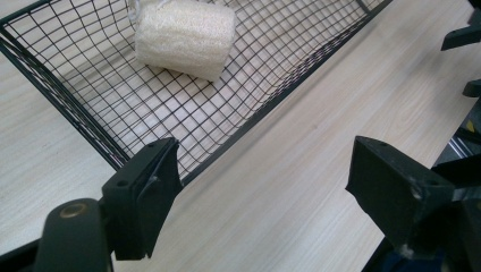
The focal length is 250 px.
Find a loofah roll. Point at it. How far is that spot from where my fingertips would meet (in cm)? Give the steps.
Where the fingertips would meet: pixel (261, 152), depth: about 11.4 cm
Loofah roll: pixel (187, 39), depth: about 19.9 cm
Forward = object depth - fingertip depth = 19.9 - 11.4 = 8.5 cm
Right of the fingertips: about -5.3 cm
Down from the fingertips: about -8.6 cm
Distance = sqrt(forward^2 + right^2 + down^2) = sqrt(8.5^2 + (-5.3)^2 + (-8.6)^2) = 13.2 cm
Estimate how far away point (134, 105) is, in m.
0.229
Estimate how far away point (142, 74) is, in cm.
23.6
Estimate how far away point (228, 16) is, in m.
0.205
